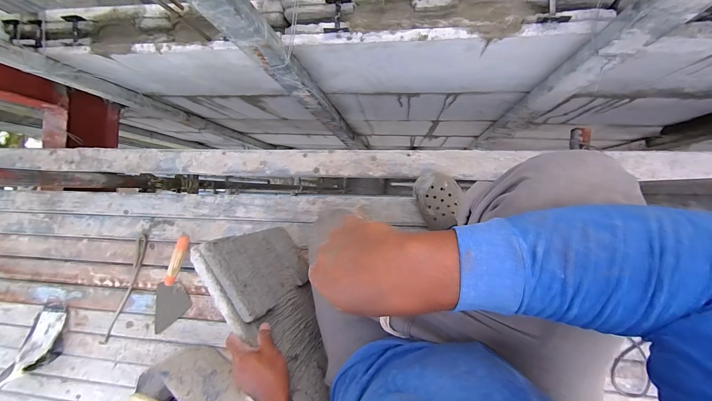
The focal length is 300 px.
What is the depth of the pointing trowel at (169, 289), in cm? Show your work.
Edges: (184, 234), (156, 334)
Physical span ~ 31.8 cm
Span in pixels = sqrt((184 - 156)**2 + (334 - 234)**2) = 104 px
Distance = focal length * physical span / span in pixels = 300 * 31.8 / 104 = 91.7 cm
